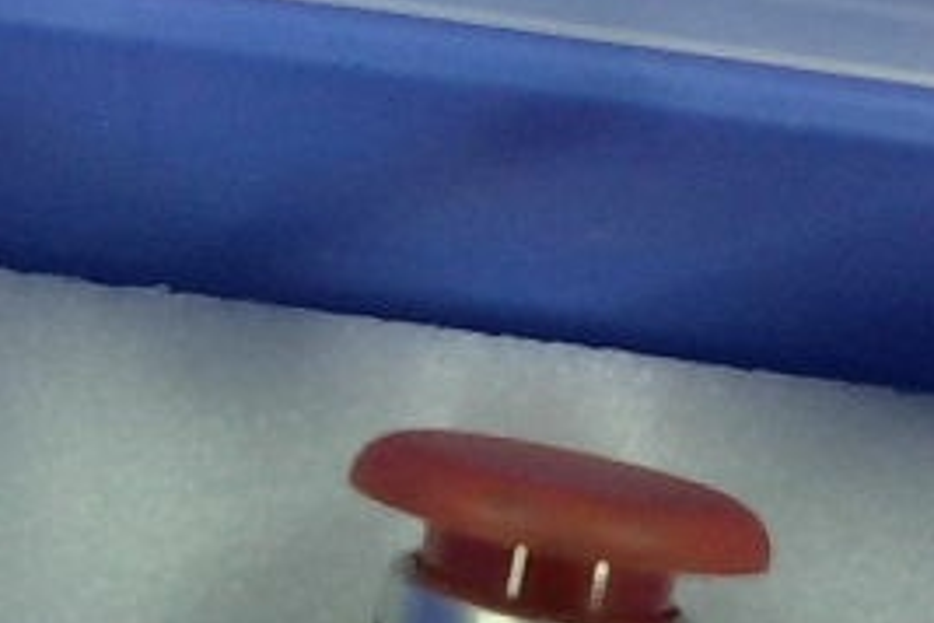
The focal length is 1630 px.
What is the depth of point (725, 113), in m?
0.14
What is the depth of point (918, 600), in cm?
17.8
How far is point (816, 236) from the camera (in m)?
0.15
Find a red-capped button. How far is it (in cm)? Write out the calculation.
Pixel: (540, 526)
Endpoints: (367, 496), (756, 570)
Apparent size = √((756 − 367)² + (570 − 496)²) = 396 px
Actual size ≈ 3.6 cm
Depth = focal length × actual size ÷ apparent size = 1630 × 3.6 ÷ 396 = 14.8 cm
